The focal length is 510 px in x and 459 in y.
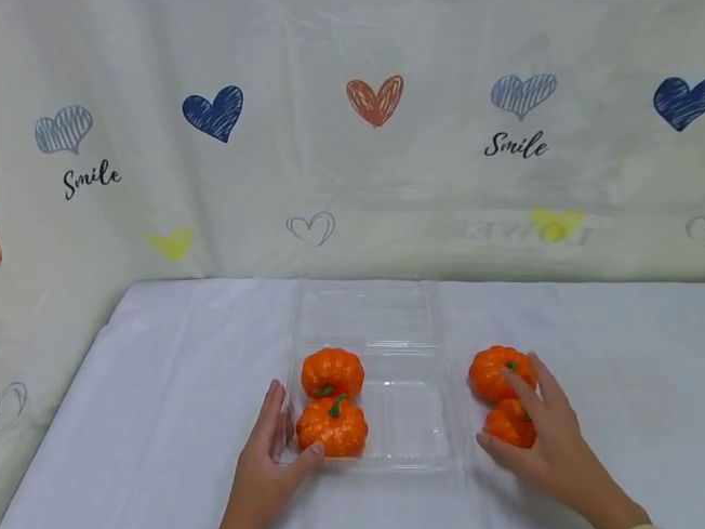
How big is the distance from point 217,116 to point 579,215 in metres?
0.566

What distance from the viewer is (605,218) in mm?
797

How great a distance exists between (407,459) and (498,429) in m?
0.112

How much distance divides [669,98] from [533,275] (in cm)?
36.9

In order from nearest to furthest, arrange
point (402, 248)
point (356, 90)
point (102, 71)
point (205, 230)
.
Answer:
point (102, 71)
point (356, 90)
point (205, 230)
point (402, 248)

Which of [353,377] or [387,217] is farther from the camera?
[387,217]

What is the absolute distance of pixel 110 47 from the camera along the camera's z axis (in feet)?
1.805

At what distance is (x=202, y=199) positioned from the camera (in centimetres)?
74.9

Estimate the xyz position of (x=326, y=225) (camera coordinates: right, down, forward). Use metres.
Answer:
(-0.043, -0.071, 0.822)

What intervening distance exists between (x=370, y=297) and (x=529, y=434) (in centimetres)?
32.6

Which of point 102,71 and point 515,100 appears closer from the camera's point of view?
point 102,71

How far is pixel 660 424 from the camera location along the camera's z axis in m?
0.655

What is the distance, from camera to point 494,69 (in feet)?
2.094

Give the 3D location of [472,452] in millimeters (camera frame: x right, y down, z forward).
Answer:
(140, 244, 628)

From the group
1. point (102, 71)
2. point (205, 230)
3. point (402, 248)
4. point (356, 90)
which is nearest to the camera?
point (102, 71)

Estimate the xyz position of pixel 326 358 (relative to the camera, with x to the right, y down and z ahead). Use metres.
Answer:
(-0.033, 0.129, 0.641)

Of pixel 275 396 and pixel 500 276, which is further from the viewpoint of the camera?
pixel 500 276

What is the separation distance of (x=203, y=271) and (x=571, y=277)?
630 millimetres

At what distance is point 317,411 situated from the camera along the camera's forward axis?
617 millimetres

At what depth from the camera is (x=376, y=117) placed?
0.684 m

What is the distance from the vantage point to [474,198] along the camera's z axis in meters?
0.797

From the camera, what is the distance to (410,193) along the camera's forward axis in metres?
0.789

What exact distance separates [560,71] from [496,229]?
0.290m
